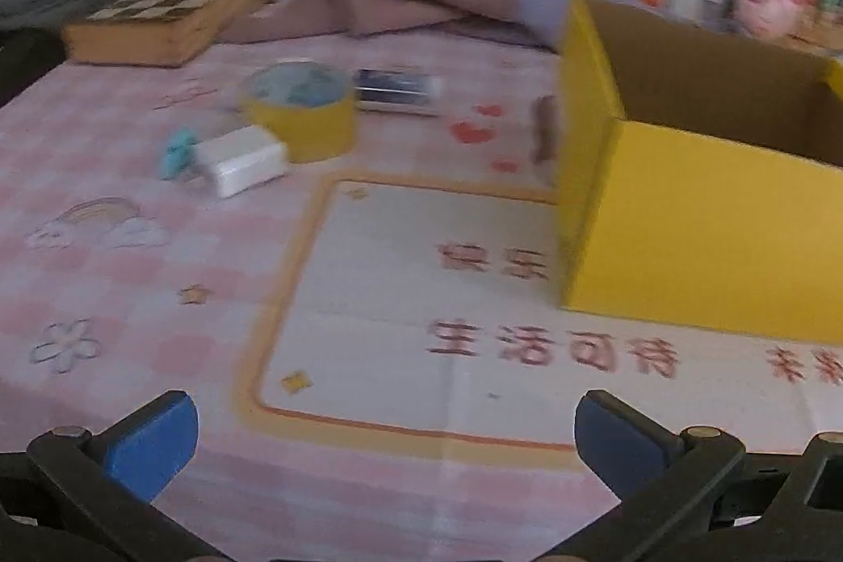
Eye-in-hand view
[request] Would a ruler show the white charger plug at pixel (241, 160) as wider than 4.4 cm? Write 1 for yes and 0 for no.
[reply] 1
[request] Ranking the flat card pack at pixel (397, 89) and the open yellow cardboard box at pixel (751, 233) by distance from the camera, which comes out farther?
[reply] flat card pack
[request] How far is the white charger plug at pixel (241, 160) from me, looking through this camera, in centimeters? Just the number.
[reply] 38.7
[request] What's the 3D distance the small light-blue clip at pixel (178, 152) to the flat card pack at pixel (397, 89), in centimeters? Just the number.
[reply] 18.0
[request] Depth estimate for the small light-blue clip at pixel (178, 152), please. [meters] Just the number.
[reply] 0.416
